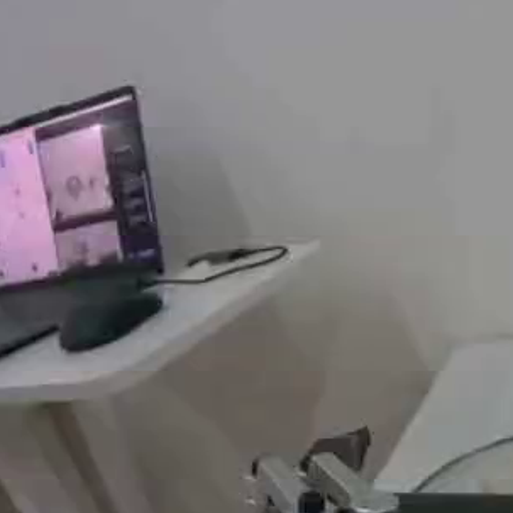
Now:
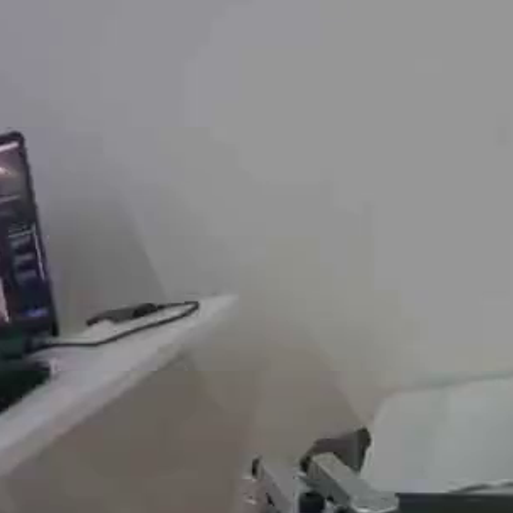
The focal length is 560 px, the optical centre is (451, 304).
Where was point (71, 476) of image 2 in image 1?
[169, 405]
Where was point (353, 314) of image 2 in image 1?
[428, 265]
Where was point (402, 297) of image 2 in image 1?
[476, 250]
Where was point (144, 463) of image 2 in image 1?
[232, 397]
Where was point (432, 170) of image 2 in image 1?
[512, 124]
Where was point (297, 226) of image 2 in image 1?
[378, 178]
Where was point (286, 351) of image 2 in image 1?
[364, 299]
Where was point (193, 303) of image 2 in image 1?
[282, 249]
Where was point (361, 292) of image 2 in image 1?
[437, 244]
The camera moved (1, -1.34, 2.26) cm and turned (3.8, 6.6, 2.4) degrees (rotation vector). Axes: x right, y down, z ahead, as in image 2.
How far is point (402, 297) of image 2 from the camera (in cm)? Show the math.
Match in image 1: (476, 250)
Lens distortion: small
Corrected for the turn = (476, 250) rotated by (-3.8, -6.6, -2.4) degrees = (410, 288)
Disparity in y = 288 - 297 = -9 px, too small to triangulate
Depth by eye ~ 78.8 cm
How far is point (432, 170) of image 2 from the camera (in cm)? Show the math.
Match in image 1: (512, 124)
Lens distortion: small
Corrected for the turn = (512, 124) rotated by (-3.8, -6.6, -2.4) degrees = (440, 164)
Disparity in x = 440 - 432 = 8 px, too small to triangulate
Depth by eye ~ 72.0 cm
